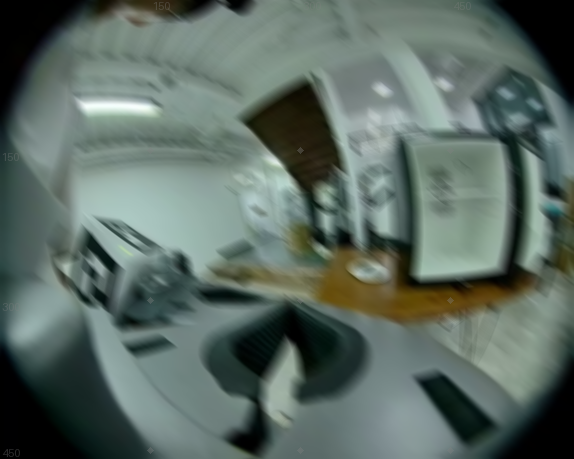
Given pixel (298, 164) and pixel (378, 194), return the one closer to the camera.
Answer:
pixel (378, 194)
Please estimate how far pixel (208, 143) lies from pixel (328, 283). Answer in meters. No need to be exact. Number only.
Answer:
3.5
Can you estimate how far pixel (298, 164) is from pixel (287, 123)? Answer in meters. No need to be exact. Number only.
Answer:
1.1
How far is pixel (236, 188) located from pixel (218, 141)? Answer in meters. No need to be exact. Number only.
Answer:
1.5
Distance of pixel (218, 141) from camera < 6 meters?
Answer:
yep
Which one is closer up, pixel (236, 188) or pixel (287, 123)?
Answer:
pixel (287, 123)
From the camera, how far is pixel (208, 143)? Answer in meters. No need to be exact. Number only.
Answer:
2.5
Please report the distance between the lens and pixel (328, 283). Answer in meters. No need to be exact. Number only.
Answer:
0.6
